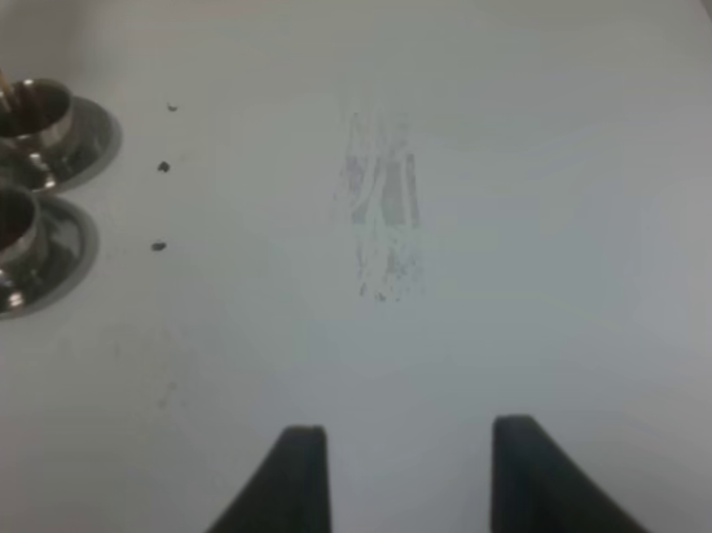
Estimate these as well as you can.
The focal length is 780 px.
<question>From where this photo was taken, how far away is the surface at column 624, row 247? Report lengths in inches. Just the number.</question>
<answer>18.3</answer>
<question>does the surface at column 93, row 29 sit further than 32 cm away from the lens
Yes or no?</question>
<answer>yes</answer>
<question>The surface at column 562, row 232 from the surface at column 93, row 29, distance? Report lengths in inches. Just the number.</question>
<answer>15.7</answer>
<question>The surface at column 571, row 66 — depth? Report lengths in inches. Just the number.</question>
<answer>22.6</answer>
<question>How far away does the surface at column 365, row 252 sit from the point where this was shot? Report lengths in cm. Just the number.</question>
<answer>47.1</answer>
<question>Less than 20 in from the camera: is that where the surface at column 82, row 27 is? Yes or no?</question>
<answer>no</answer>
